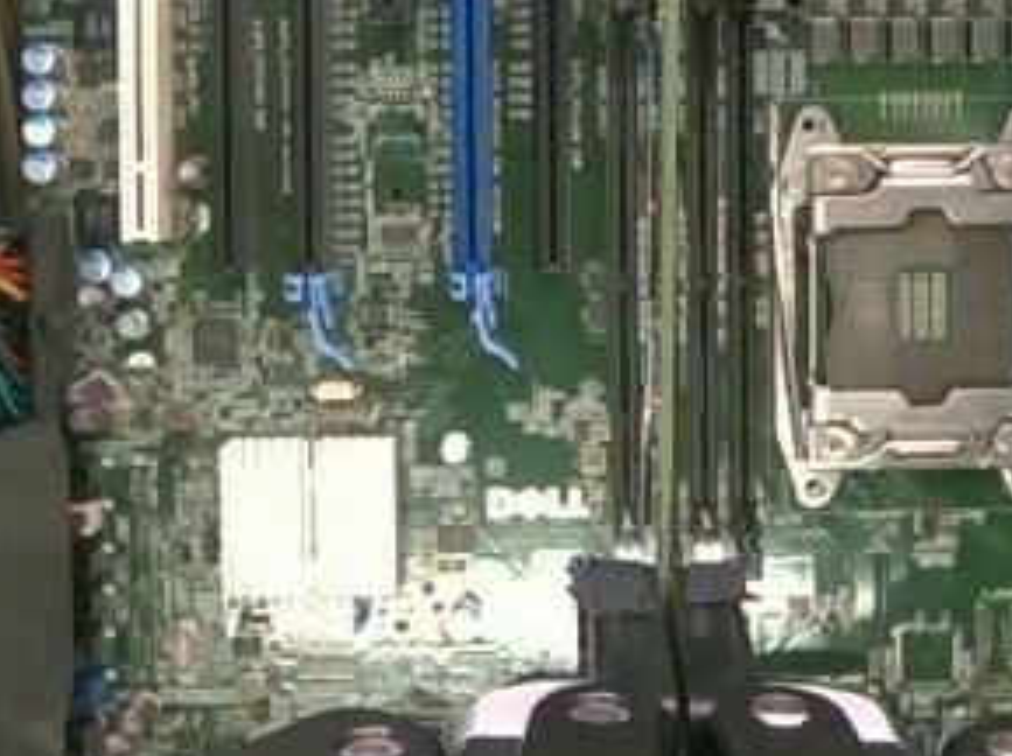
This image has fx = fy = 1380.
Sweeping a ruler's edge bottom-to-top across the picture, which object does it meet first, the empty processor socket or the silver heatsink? The silver heatsink
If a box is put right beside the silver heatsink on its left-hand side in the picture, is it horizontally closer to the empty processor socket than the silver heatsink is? No
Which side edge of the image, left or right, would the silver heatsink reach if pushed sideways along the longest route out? Right
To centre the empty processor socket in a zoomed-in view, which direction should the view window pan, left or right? Right
